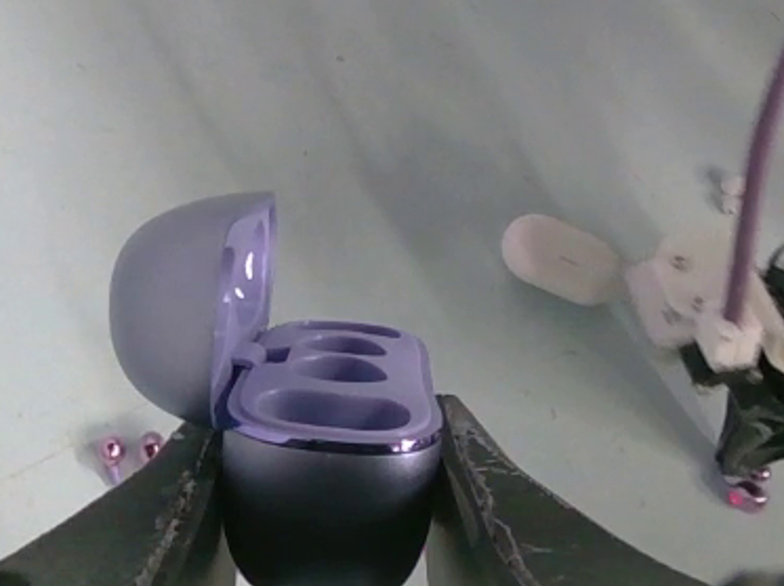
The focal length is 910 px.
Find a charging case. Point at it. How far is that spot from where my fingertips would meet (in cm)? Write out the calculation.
Where the fingertips would meet: at (339, 415), depth ≈ 14.9 cm
Charging case: at (314, 391), depth ≈ 11.2 cm
Ahead = object depth − fingertip depth = 11.2 − 14.9 = -3.7 cm
Right of the fingertips ≈ -0.3 cm
Down from the fingertips ≈ -0.8 cm
Total distance = √(ahead² + right² + down²) = √((-3.7)² + (-0.3)² + (-0.8)²) = 3.8 cm
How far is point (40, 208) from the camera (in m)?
0.439
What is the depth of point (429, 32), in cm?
55.3
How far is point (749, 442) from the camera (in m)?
0.418
